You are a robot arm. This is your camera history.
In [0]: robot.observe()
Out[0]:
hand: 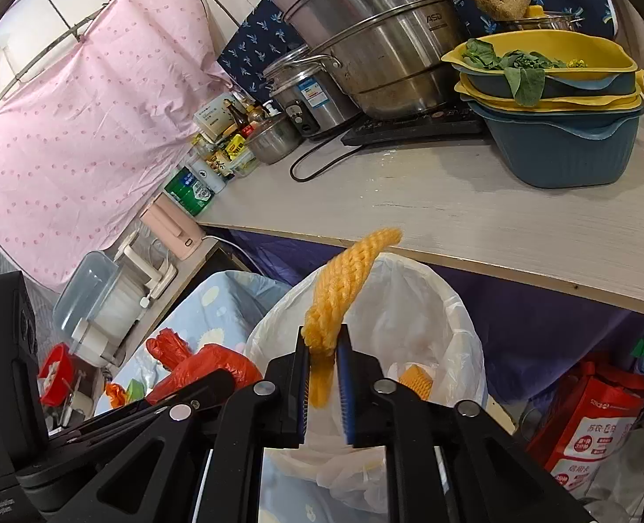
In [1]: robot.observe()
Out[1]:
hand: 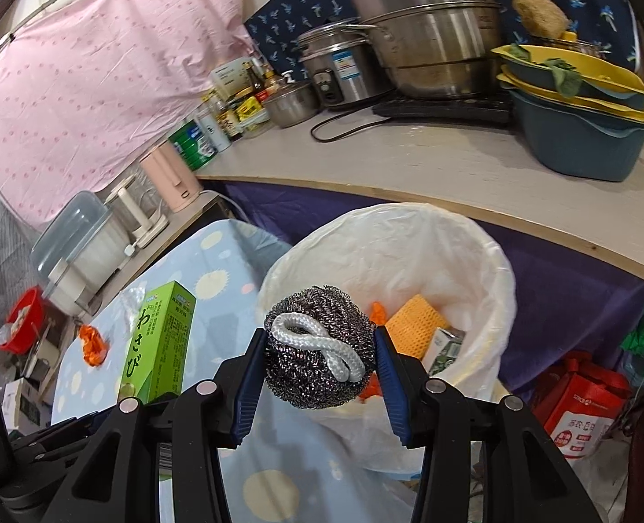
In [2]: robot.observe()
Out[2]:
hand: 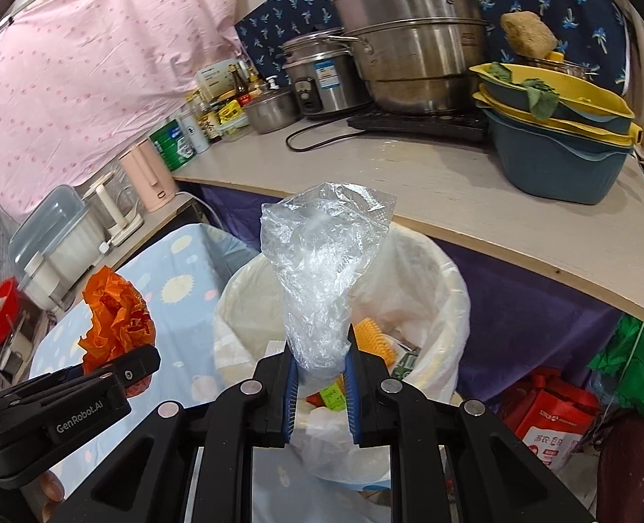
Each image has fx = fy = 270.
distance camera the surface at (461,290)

roughly 21.4 cm

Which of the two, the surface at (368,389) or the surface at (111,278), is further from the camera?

the surface at (111,278)

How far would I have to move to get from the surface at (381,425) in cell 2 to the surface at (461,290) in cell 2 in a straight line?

roughly 18.4 cm

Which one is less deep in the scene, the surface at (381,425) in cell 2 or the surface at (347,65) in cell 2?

the surface at (381,425) in cell 2

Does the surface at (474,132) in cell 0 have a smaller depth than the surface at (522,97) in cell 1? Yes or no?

no

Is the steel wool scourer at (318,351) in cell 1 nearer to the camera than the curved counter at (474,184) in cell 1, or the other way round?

the steel wool scourer

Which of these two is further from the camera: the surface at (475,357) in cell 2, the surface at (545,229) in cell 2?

the surface at (475,357) in cell 2

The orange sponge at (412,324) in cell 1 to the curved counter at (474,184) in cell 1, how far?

roughly 21.3 cm

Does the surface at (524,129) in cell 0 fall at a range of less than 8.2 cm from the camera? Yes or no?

no

